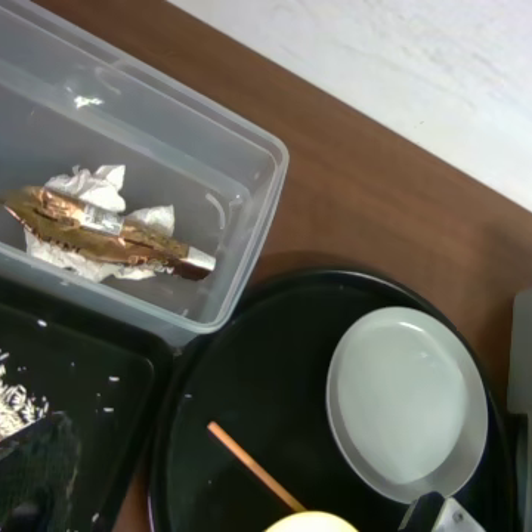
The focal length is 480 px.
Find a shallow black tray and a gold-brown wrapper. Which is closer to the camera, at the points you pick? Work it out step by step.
Shallow black tray: at (250, 376), depth: about 43.6 cm
Gold-brown wrapper: at (67, 222), depth: about 36.4 cm
Depths: 36.4 < 43.6
Closer: gold-brown wrapper
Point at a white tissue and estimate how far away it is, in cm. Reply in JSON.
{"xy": [93, 186], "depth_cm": 38.2}
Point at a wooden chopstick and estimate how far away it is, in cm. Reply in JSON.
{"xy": [215, 427], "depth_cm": 40.6}
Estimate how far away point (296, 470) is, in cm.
42.5
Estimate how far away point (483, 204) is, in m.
0.664
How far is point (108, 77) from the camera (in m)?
0.402
